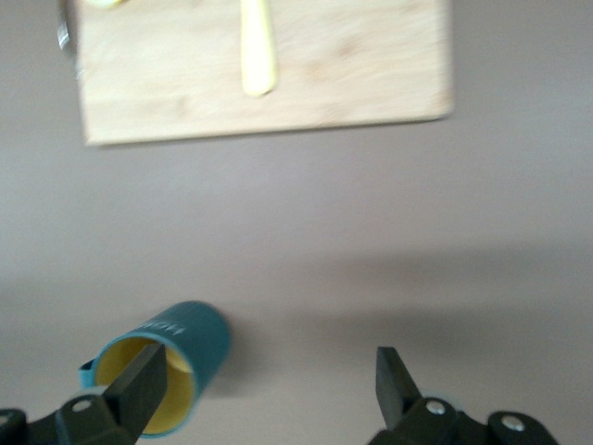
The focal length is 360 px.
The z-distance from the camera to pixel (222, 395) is 14in.
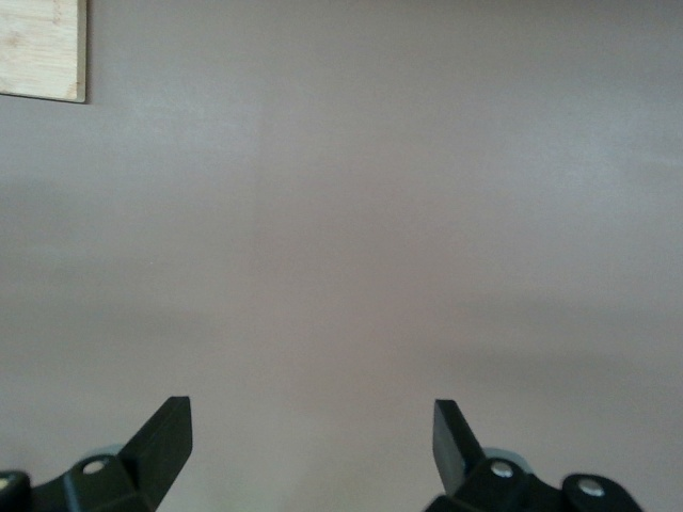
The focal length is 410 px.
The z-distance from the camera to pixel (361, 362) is 23in.
